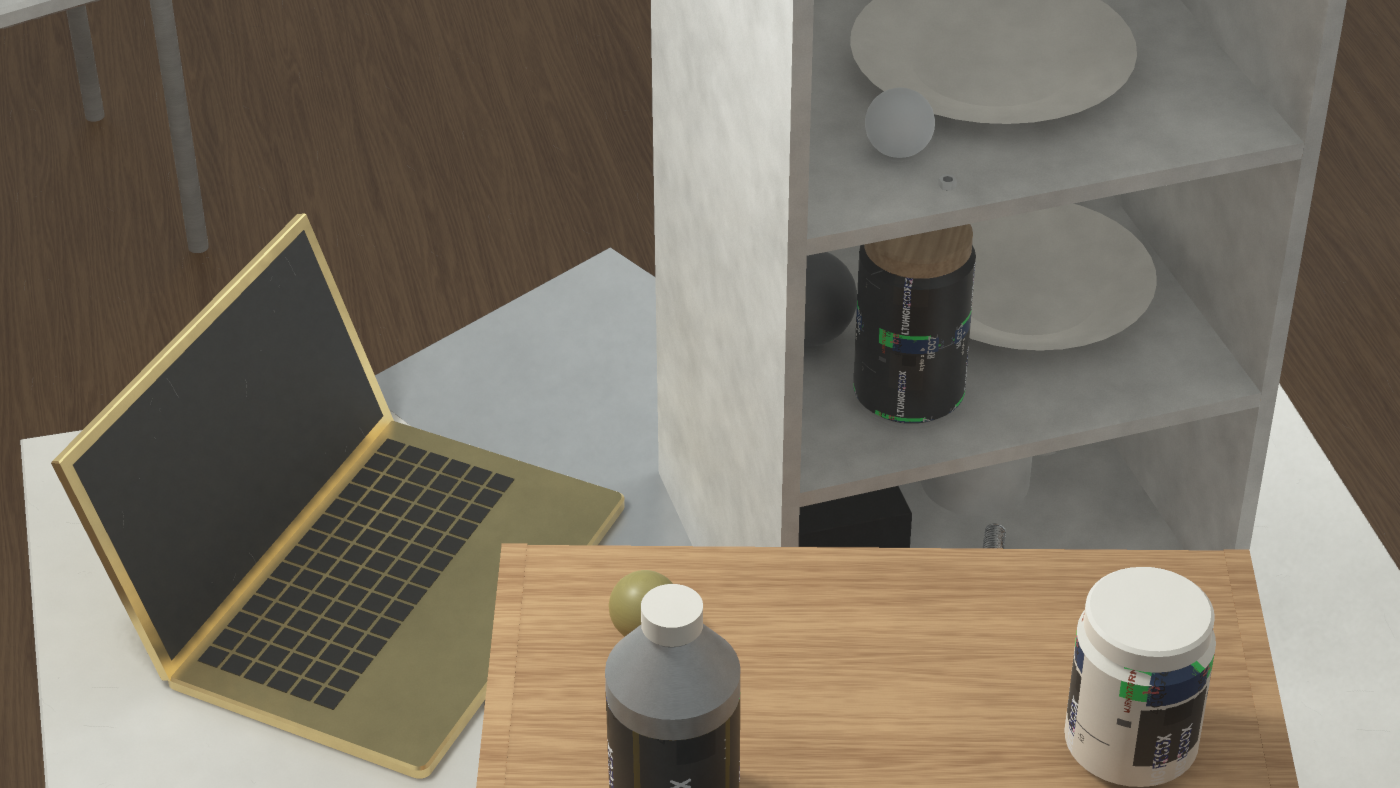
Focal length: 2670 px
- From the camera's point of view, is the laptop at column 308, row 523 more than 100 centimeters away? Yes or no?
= yes
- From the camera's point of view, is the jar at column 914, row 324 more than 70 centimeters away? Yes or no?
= yes
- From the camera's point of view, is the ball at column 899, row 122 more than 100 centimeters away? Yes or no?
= yes
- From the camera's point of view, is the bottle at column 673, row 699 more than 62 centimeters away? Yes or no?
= yes
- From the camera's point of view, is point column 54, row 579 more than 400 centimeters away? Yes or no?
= no
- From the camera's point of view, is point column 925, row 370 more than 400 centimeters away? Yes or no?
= no
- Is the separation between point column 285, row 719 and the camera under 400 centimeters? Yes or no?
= yes
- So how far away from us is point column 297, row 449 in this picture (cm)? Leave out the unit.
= 198
